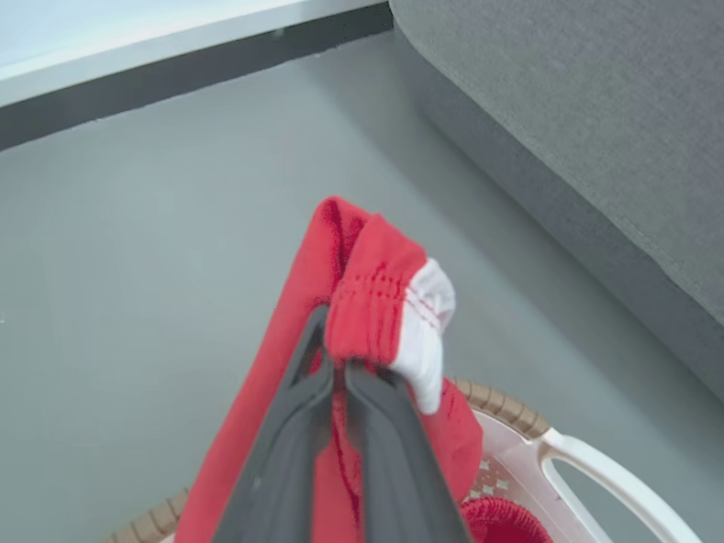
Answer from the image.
How much farther into the scene does the spot at (484, 360) lie than the spot at (611, 125) in m?
Answer: 0.077 meters
Straight-line distance, the spot at (60, 315) to the spot at (217, 282) in m?
Answer: 0.117 meters
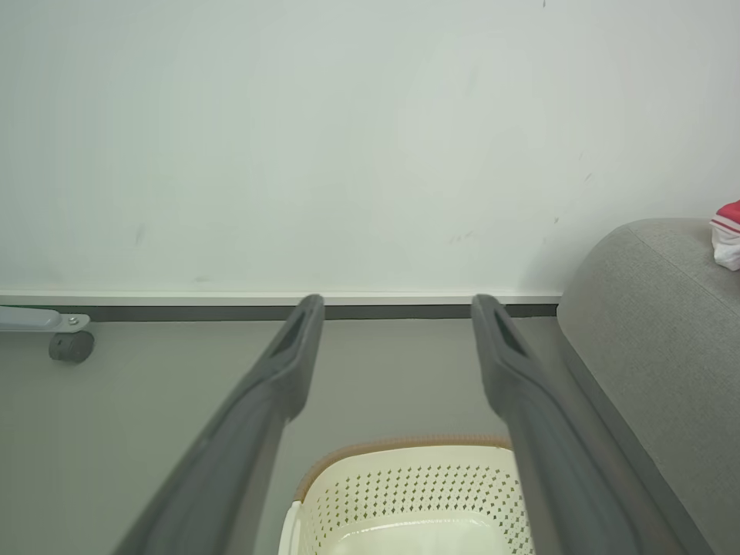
How much farther into the scene does the spot at (115, 286) lie than the spot at (322, 422) in m?
Answer: 0.092 meters
Straight-line distance, the spot at (342, 382) to the spot at (243, 222) in m?
Answer: 0.332 meters
